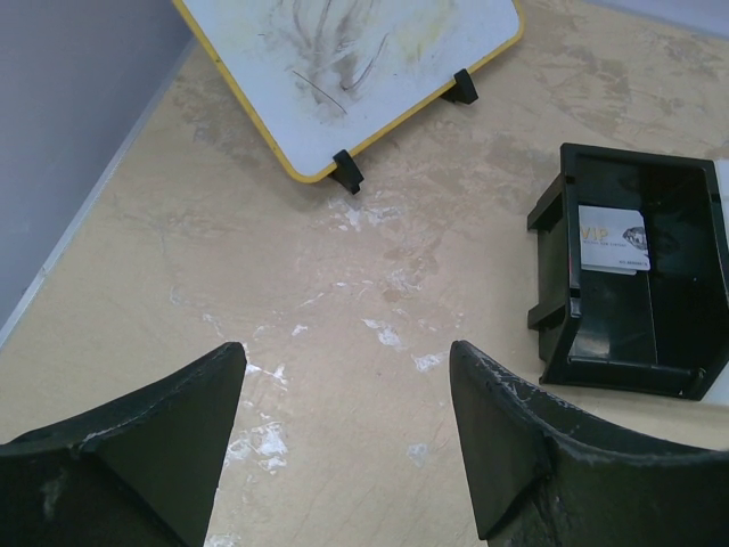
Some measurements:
3D dist the black-and-white three-compartment tray seen at (x=556, y=299) to the pale VIP card seen at (x=613, y=239) - 4.5 inches
z offset the yellow-rimmed whiteboard seen at (x=353, y=57) from point (x=124, y=463) - 12.1 inches
the pale VIP card seen at (x=613, y=239) observed depth - 15.4 inches
depth at the black-and-white three-compartment tray seen at (x=556, y=299) - 12.8 inches
direct distance point (x=554, y=480)–the yellow-rimmed whiteboard seen at (x=353, y=57) - 15.2 inches
camera-nearest of point (x=524, y=174) and point (x=426, y=434) - point (x=426, y=434)
d_depth(point (x=707, y=149), point (x=554, y=480)) - 14.6 inches
